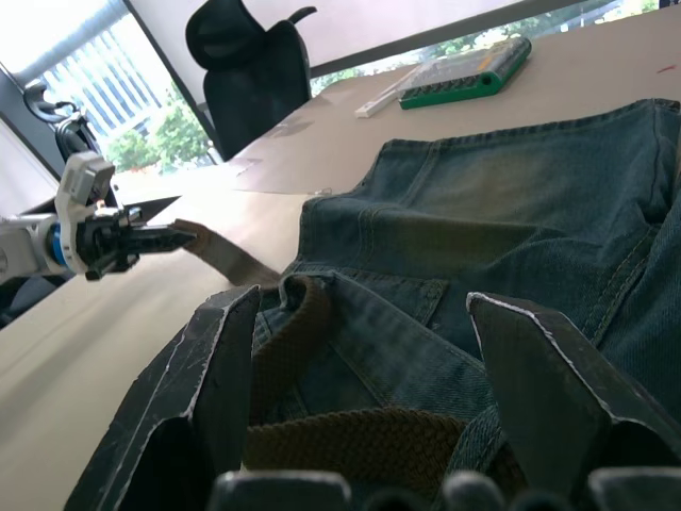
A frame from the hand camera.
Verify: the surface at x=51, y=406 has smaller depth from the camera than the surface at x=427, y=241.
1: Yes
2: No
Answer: 2
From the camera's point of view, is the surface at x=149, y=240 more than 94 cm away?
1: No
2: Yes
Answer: 1
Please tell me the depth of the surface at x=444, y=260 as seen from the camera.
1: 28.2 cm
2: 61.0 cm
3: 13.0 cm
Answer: 1
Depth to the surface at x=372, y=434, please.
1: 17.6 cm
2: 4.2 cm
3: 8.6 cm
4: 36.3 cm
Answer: 1
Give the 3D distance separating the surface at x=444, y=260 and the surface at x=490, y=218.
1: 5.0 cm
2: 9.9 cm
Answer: 1
